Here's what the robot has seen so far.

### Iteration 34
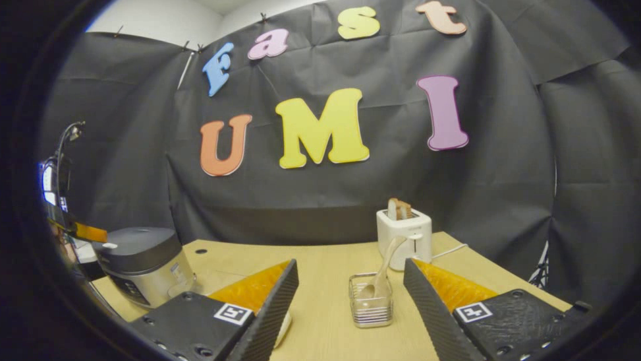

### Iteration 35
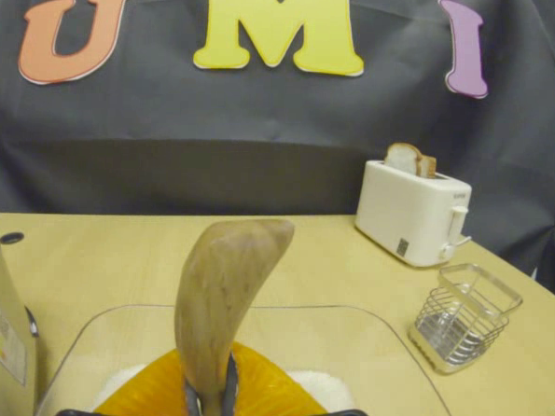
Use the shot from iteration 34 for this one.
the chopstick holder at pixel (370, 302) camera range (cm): 29.2
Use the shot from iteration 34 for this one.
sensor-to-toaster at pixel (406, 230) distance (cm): 50.1
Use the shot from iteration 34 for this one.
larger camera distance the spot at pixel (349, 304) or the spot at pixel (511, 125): spot at pixel (511, 125)
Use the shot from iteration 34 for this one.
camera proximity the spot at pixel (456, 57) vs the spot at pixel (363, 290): spot at pixel (363, 290)
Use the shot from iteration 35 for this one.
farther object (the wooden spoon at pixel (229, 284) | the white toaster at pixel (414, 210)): white toaster
